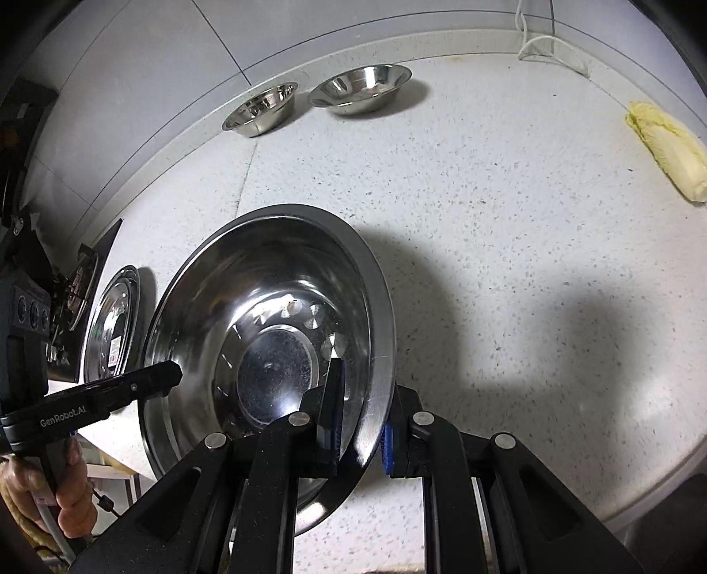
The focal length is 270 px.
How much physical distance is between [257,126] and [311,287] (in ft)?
0.94

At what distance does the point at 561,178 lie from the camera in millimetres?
155

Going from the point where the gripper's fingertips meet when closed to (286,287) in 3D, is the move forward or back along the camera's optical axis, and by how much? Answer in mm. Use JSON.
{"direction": "forward", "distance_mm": 51}

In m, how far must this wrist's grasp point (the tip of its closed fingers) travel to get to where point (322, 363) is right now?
0.03

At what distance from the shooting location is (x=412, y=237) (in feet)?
0.58

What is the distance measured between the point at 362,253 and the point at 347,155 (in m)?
0.16

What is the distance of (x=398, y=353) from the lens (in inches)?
5.89

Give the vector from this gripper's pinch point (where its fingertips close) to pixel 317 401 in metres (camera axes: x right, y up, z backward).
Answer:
(-0.015, -0.004, 0.032)

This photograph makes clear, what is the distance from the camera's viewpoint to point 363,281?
0.377 ft

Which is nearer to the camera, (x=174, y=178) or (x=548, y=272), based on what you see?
(x=548, y=272)

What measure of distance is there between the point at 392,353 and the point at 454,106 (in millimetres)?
275

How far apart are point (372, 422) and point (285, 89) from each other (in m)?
0.45

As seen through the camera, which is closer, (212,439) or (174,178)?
(212,439)

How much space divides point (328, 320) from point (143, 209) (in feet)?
1.65

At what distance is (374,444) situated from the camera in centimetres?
8.2

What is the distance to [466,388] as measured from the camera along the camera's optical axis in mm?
130

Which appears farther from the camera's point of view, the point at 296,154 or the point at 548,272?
the point at 296,154

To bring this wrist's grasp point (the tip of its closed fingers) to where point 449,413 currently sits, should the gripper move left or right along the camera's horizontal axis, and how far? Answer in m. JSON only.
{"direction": "right", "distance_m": 0.050}

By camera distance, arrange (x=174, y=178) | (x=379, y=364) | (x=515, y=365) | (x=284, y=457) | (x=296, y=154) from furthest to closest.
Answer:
1. (x=174, y=178)
2. (x=296, y=154)
3. (x=515, y=365)
4. (x=379, y=364)
5. (x=284, y=457)

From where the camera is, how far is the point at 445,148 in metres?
0.20

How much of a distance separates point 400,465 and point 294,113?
16.18 inches

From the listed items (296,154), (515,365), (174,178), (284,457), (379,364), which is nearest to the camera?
(284,457)

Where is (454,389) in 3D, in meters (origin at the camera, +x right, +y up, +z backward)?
(0.054, -0.050, -0.132)

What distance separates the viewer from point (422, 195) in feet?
0.61

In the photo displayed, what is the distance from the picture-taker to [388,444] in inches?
3.05

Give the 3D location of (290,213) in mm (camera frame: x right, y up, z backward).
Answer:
(-36, 47, -147)

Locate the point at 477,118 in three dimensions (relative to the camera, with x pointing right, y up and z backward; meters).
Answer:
(0.124, 0.178, -0.207)
